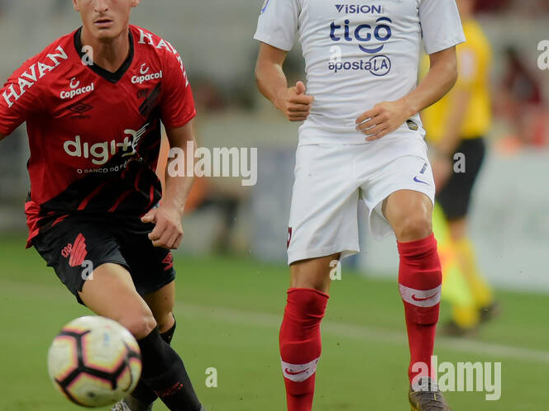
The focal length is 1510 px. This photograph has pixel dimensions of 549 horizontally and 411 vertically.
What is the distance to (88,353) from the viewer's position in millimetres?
5393

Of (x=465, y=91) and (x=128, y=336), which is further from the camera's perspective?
(x=465, y=91)

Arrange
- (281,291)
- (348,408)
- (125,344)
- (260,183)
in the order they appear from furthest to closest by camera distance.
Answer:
1. (260,183)
2. (281,291)
3. (348,408)
4. (125,344)

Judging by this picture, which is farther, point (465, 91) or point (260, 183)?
point (260, 183)

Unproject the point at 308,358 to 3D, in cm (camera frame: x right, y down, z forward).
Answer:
(13, 60, 593)

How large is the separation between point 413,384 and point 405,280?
16.2 inches

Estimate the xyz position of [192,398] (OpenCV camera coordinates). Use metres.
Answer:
(-0.32, 0.74, 5.82)

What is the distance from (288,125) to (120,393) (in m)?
13.3

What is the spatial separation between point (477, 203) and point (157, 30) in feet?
25.4

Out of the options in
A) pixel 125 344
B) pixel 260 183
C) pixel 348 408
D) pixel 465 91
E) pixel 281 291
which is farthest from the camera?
pixel 260 183

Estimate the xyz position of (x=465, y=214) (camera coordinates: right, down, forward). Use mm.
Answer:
(1332, 60, 10603)

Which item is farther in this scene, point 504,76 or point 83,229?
point 504,76

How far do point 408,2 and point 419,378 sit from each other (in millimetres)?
1485

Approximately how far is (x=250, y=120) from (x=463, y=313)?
8.59 m

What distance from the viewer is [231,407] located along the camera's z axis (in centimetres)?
775

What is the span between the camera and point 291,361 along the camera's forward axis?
5.92 meters

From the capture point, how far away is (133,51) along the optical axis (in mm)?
5973

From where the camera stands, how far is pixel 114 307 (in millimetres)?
5653

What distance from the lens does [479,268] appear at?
14.5 meters

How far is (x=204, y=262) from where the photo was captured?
665 inches

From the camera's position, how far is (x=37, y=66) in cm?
580

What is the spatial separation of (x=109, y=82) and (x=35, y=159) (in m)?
0.52

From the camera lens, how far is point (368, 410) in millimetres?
7731
